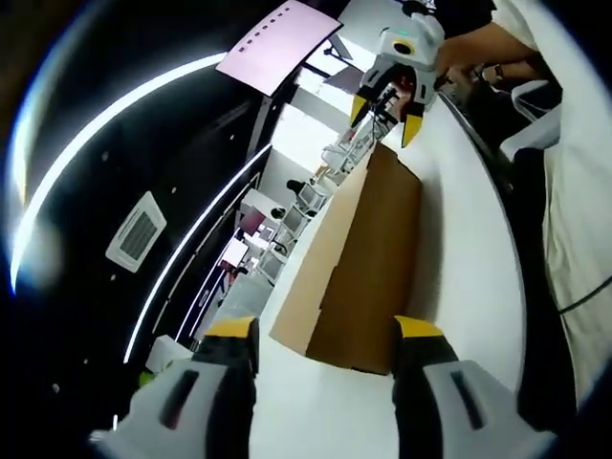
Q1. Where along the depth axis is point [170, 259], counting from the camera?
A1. 3.139 metres.

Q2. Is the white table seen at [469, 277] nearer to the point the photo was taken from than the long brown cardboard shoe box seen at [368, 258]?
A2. Yes.

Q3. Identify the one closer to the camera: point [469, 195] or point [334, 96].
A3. Point [469, 195].

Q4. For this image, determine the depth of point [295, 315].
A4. 0.202 metres.

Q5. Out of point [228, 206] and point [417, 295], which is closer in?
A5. Point [417, 295].

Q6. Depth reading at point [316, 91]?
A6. 4.203 metres.

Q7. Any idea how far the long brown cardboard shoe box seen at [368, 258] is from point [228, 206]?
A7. 5.580 metres.

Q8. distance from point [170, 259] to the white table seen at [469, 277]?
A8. 4.346 metres.

